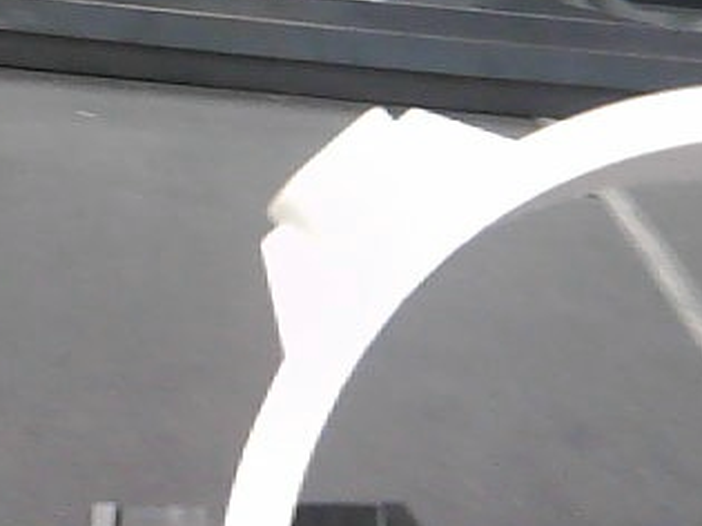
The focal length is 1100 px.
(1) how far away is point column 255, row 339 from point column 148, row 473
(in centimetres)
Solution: It comes to 15.9 cm.
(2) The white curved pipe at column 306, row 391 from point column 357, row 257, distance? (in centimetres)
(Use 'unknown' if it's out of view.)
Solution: My estimate is 1.5 cm.
